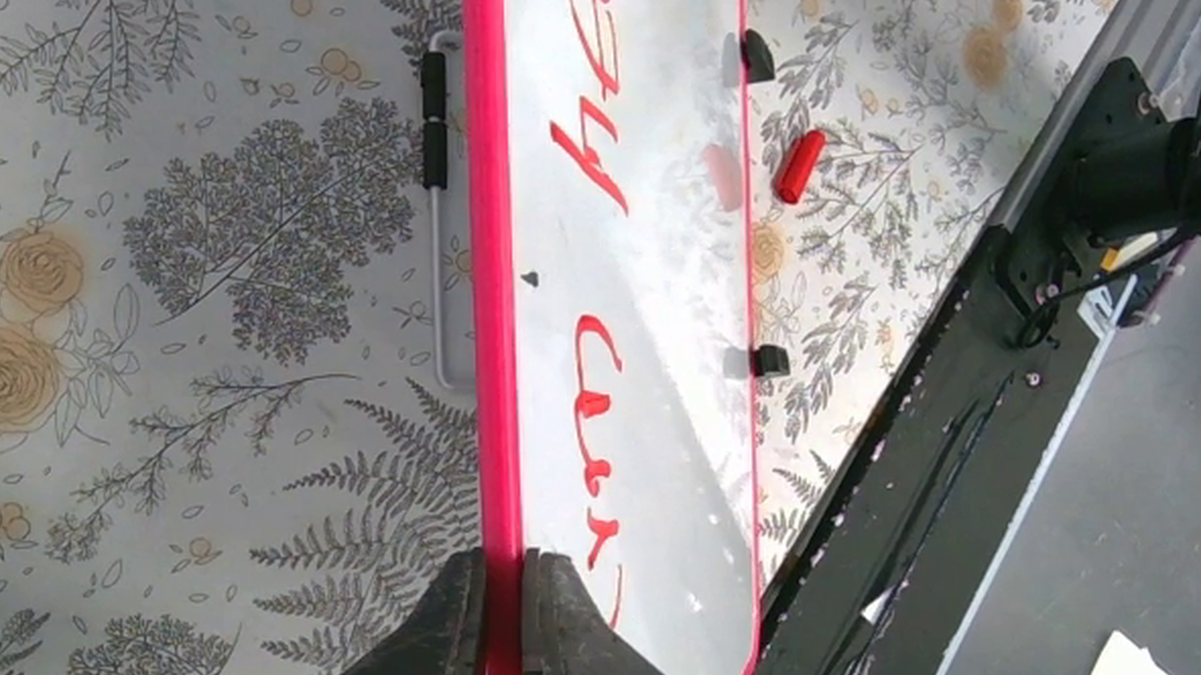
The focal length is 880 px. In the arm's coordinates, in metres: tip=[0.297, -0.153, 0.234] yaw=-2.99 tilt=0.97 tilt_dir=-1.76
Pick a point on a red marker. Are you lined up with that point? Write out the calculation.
Red marker: at (801, 159)
Where the gripper would land if lowered straight down: (281, 523)
Error right in the image ≈ 0.264 m
Error up in the image ≈ 0.186 m
Image right, in the arm's axes = (cos(yaw), sin(yaw)) = (cos(-2.99), sin(-2.99)) = (-0.989, -0.151)
Image up, in the arm's axes = (-sin(yaw), cos(yaw)) = (0.151, -0.989)
Move = error right × image right + error up × image up = 0.264 × (-0.989, -0.151) + 0.186 × (0.151, -0.989) = (-0.233, -0.224) m
Target = tip + move = (0.297, -0.153) + (-0.233, -0.224) = (0.064, -0.377) m
Length of the move = √((-0.233)² + (-0.224)²) = 0.323 m
Lined up (within 0.02 m)? 0.323 ≥ 0.02, so no
